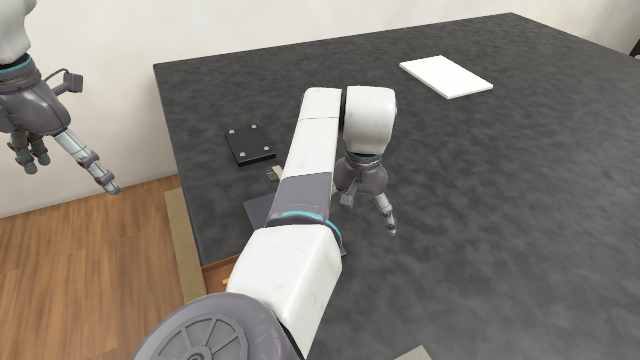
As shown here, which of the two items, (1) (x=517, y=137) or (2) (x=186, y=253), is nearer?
(1) (x=517, y=137)

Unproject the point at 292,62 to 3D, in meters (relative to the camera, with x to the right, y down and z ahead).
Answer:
(-0.130, -0.554, 1.571)

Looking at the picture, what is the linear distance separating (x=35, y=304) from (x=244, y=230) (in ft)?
4.155

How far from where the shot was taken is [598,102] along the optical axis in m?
1.375

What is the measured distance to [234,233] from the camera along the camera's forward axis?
2.715 ft

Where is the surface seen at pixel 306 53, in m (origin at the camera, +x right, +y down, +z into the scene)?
(-0.067, -0.627, 1.653)

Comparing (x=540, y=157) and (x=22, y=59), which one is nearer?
(x=22, y=59)

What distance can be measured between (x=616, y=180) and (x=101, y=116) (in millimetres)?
2128

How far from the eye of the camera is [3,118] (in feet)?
1.319

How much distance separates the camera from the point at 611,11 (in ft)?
9.640

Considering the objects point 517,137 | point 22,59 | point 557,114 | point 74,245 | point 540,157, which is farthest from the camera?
point 74,245

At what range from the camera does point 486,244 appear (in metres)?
0.826

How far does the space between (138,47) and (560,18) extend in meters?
3.102

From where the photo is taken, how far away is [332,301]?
0.705 m

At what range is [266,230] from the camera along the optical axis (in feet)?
0.918

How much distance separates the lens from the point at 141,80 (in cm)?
164.3

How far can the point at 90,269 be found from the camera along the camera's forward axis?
1.567 m

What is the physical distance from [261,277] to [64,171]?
6.585 ft

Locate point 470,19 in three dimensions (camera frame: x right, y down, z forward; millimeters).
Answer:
(959, -1023, 2124)

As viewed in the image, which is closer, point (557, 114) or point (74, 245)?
point (557, 114)

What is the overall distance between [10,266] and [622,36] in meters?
5.077

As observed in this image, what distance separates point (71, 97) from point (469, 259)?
70.70 inches

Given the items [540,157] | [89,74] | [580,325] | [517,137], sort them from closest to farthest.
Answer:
[580,325]
[540,157]
[517,137]
[89,74]
